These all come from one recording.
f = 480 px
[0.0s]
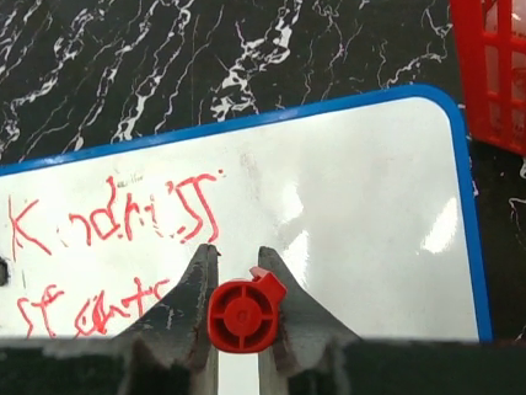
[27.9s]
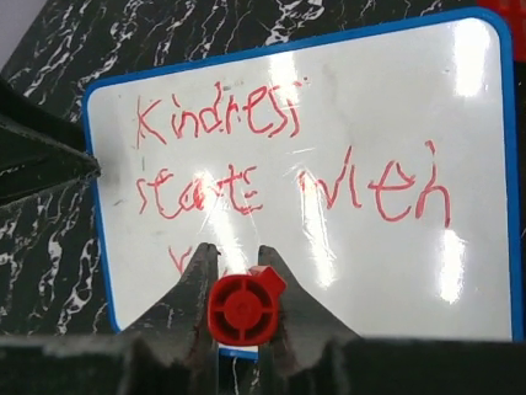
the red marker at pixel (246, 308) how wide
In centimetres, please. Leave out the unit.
1.4
